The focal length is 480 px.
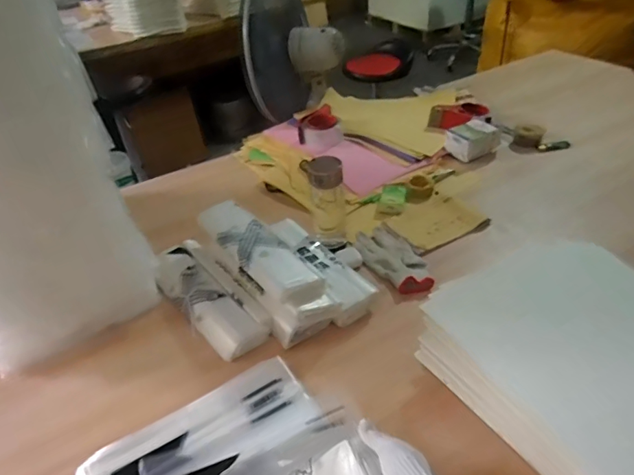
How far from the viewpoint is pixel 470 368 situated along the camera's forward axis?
0.59 m

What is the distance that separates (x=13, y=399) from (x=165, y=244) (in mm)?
364

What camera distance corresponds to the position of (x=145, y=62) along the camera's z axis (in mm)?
2426

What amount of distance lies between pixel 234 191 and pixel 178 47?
1.59 m

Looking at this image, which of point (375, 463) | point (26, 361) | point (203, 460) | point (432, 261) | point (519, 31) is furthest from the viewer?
point (519, 31)

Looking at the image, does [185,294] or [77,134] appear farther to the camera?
[185,294]

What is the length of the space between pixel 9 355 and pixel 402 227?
0.74 m

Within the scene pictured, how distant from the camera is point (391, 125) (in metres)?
1.41

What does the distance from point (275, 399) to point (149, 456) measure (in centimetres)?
18.1

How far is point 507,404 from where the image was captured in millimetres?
558

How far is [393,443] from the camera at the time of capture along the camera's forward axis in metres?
0.53

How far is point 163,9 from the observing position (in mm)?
2331

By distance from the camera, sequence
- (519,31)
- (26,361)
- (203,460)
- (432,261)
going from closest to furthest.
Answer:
(203,460) → (26,361) → (432,261) → (519,31)

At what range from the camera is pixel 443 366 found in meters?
0.65

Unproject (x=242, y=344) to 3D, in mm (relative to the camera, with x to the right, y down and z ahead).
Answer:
(-117, 169, 763)

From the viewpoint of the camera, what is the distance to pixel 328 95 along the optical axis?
59.79 inches

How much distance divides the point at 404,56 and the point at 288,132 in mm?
1350

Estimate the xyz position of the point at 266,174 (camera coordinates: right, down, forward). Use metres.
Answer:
(-0.128, -0.160, 1.209)

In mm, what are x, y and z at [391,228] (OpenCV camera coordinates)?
(155, -18, 995)

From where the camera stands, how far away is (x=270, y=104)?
1550 mm

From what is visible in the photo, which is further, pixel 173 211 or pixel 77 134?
pixel 173 211

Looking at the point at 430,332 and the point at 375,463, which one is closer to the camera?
the point at 375,463

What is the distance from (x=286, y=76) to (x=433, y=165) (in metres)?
0.62
